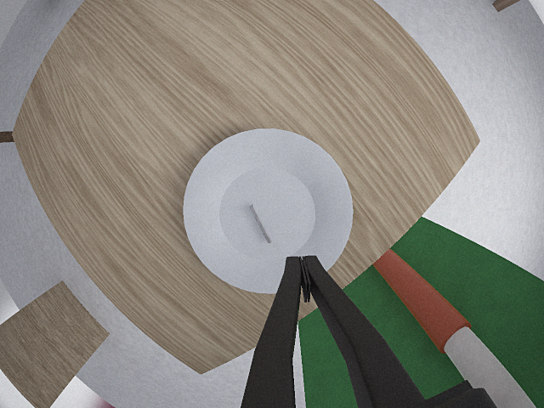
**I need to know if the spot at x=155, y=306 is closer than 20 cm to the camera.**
No.

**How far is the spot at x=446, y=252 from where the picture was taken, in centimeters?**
The spot at x=446, y=252 sits about 52.3 cm away.

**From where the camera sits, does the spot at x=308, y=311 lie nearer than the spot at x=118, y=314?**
Yes.

